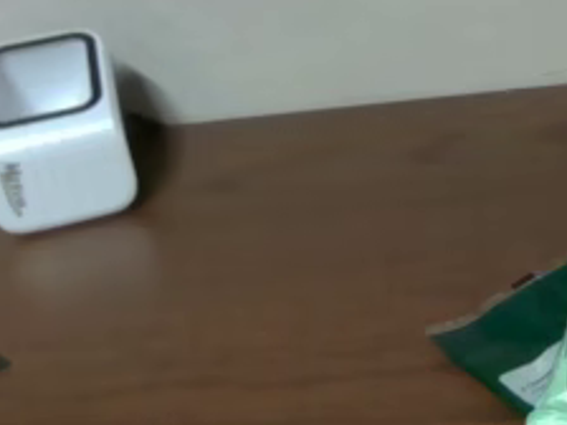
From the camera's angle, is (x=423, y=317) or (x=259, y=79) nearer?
(x=423, y=317)

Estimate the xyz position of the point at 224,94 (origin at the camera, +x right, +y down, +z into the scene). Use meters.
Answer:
(-0.042, -0.088, 0.631)

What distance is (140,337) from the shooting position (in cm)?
42.1

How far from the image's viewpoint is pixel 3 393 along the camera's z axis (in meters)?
0.41

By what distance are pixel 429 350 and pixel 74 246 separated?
243 mm

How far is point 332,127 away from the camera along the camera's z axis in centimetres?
59.5

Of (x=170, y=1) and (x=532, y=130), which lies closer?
(x=532, y=130)

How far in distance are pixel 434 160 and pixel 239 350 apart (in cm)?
19.9

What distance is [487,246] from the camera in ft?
1.39

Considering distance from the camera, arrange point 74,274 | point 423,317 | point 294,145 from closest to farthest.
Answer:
point 423,317, point 74,274, point 294,145

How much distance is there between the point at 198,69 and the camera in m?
0.62

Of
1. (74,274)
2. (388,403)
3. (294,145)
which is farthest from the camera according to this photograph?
(294,145)

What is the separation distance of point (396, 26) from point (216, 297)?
0.843 ft

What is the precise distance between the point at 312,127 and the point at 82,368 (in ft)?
0.86

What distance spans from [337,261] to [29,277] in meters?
0.18

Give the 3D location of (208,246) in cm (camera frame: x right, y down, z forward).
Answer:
(-4.0, 2.0, 48.4)

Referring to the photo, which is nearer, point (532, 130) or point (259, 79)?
point (532, 130)

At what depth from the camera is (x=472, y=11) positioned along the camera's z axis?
571 millimetres

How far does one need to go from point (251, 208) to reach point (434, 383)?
0.656ft

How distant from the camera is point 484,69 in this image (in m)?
0.59

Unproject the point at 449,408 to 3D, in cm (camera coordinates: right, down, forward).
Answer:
(6.8, 8.1, 33.1)

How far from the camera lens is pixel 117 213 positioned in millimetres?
542

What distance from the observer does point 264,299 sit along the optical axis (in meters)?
0.43
